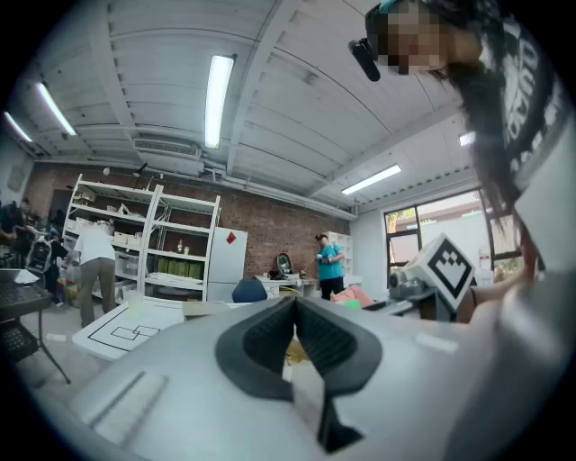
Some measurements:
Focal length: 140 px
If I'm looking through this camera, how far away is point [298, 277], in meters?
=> Estimated at 2.41 metres.
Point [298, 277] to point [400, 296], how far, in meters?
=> I'd say 2.40 metres.
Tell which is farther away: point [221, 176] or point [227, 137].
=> Farther: point [221, 176]
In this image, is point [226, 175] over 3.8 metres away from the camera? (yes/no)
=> no
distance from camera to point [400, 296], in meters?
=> Roughly 0.14 metres from the viewpoint.
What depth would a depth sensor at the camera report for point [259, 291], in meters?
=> The depth is 1.59 metres.
